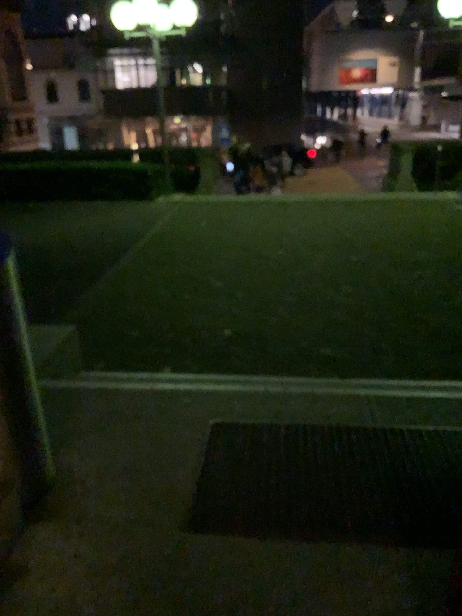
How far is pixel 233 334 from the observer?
178 inches

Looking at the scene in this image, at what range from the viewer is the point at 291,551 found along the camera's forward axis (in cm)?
178

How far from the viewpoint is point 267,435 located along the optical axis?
7.98 feet

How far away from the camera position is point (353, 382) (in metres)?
2.92

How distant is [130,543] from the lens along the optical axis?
1844mm

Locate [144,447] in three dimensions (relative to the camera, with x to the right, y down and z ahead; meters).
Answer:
(-0.39, 0.67, 2.40)

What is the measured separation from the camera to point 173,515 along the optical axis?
1.98 metres

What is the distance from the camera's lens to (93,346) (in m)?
4.33

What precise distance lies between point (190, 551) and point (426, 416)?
4.42 ft

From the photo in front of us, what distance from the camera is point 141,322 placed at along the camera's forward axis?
4.78 m

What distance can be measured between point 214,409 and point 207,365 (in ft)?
4.25

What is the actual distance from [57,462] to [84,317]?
2730mm

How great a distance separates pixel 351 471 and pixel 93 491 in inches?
41.7

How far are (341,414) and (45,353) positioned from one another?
76.3 inches

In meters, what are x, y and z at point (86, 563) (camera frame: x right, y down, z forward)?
(-0.49, 0.89, 1.77)

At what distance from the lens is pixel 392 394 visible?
8.97 feet

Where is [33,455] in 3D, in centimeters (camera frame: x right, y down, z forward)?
(-78, 61, 206)

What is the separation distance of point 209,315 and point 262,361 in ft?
3.38
